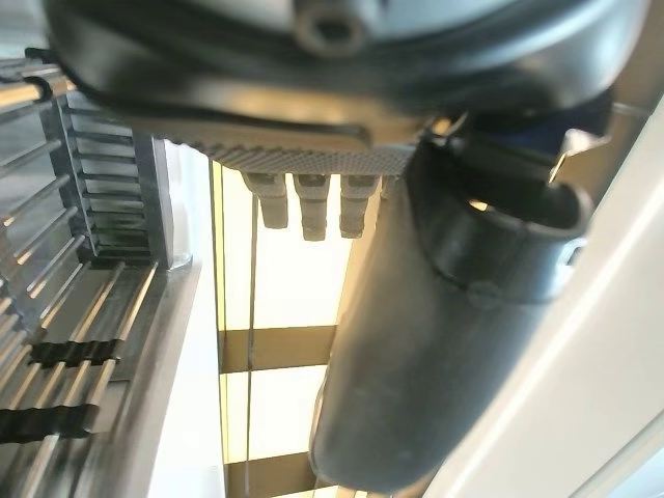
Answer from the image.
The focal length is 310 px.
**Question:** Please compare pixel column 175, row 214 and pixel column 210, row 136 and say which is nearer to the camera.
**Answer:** Pixel column 210, row 136.

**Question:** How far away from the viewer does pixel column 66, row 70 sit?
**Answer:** 48 millimetres.

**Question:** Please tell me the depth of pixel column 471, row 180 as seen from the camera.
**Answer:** 52 millimetres.

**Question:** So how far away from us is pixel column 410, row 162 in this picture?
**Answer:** 59 millimetres.

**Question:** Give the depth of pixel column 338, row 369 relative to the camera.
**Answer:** 74 millimetres.

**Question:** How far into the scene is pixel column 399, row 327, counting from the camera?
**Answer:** 60 millimetres.

